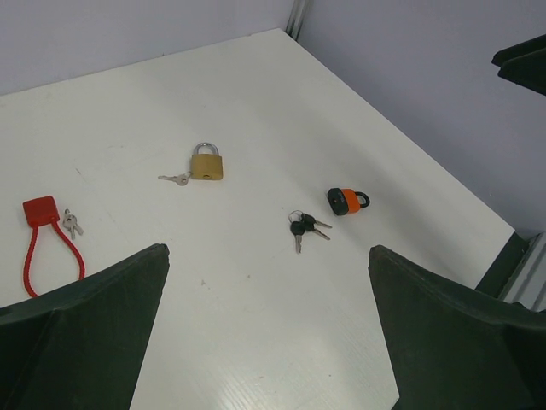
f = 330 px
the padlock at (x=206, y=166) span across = 48 millimeters.
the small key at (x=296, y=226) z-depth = 508 millimeters.
